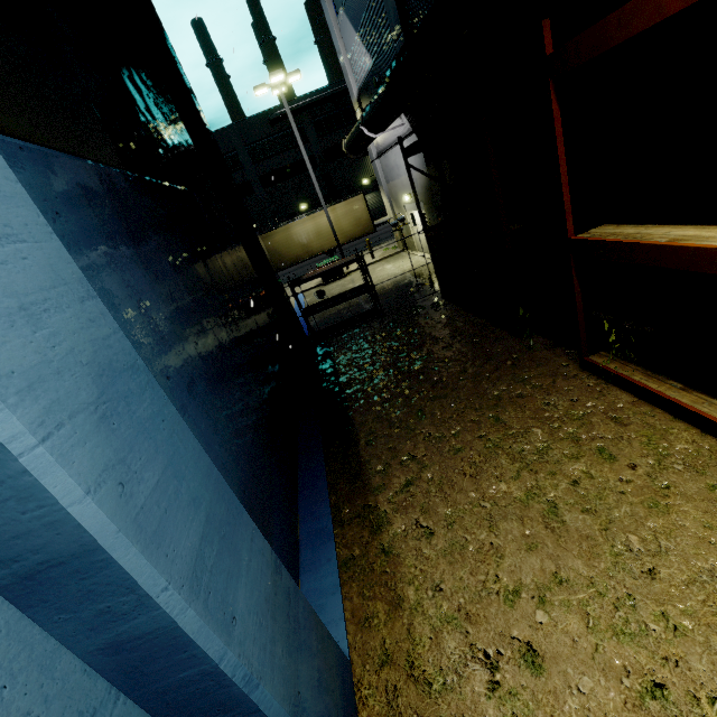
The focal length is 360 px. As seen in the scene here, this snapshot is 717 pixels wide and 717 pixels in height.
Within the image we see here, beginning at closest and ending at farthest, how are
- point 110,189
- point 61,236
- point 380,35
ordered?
point 61,236, point 110,189, point 380,35

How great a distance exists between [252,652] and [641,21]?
571 centimetres

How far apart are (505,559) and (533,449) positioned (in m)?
1.67

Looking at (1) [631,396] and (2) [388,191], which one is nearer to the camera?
(1) [631,396]

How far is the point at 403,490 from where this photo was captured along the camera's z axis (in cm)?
514

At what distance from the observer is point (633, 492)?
394 cm

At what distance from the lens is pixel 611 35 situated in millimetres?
3477

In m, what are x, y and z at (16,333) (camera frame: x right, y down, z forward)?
(-1.31, -0.10, 1.37)

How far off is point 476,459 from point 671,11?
16.1 feet

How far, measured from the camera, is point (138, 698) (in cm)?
177

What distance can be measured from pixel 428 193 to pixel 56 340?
15148 mm

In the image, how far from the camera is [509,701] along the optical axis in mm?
2846

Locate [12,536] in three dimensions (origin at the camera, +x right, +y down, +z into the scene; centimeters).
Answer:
(-129, 66, 134)

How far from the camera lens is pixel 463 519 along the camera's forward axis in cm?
440

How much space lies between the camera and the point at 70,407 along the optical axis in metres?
1.48

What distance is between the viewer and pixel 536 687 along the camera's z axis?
2.86 metres

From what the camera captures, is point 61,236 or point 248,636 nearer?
point 248,636

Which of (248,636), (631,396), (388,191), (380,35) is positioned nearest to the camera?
(248,636)

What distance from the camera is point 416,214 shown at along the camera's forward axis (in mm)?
17250

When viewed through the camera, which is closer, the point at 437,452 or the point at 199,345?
the point at 199,345

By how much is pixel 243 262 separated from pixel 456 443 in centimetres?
708

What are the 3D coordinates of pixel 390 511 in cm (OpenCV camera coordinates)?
(44, 209, 490)

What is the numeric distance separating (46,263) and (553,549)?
186 inches
